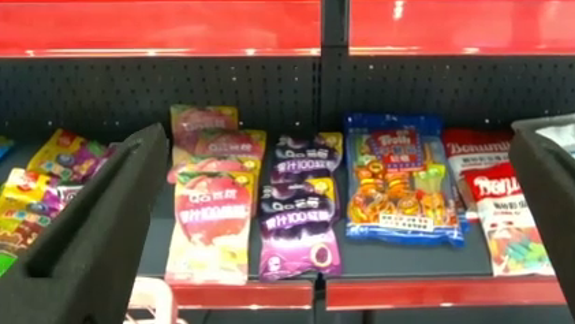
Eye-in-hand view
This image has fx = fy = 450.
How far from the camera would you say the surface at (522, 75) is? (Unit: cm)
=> 69.3 cm.
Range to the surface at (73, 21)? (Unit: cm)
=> 29.5 cm.
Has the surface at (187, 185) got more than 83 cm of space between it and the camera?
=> No.
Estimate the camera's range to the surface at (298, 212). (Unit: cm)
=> 64.3 cm.
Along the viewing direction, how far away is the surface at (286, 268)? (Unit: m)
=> 0.591 m.
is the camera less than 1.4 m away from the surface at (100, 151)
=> Yes.
